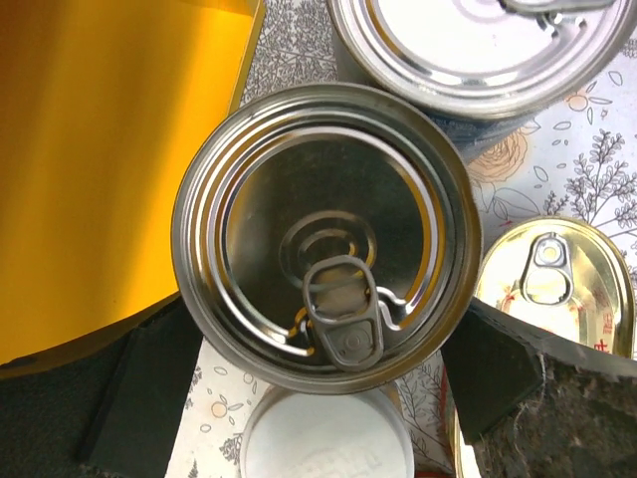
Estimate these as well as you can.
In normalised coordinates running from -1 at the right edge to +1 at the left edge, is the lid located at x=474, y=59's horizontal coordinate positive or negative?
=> negative
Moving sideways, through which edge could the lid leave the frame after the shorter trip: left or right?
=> right
